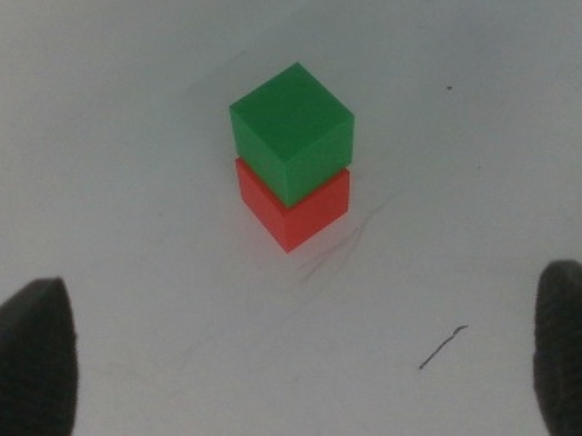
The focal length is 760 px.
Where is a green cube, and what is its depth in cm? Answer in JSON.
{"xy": [291, 121], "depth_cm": 40.4}
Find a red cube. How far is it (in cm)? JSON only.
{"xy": [295, 224], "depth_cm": 45.7}
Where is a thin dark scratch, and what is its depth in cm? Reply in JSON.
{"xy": [459, 329], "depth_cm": 45.0}
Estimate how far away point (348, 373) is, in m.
0.441
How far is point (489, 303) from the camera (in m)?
0.458
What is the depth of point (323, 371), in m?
0.443
